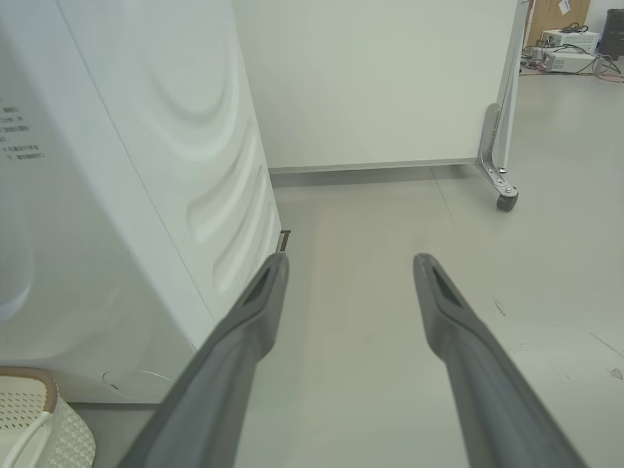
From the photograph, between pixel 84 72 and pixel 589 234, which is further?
pixel 589 234

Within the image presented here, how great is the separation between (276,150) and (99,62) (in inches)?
29.66

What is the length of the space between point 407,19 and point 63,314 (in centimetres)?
89.0

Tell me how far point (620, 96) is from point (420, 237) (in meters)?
1.697

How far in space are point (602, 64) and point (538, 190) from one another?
248.8 centimetres

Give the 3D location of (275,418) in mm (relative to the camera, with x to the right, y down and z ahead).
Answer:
(-60, 293, 489)

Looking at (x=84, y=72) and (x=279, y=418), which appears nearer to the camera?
(x=84, y=72)

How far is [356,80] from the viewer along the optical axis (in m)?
0.874

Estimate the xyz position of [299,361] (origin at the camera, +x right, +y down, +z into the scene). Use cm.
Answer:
(-2.4, 23.2, 56.7)

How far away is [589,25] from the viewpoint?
9.211 feet

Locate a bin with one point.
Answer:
(623, 25)

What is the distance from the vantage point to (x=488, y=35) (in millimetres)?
784

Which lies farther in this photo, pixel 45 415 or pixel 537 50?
pixel 537 50

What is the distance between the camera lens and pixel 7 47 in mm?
204

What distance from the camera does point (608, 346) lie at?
49.3 cm

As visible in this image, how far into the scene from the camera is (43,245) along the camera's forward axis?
0.970 feet

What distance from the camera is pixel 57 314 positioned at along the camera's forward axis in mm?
359

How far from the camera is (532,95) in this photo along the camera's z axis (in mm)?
1696
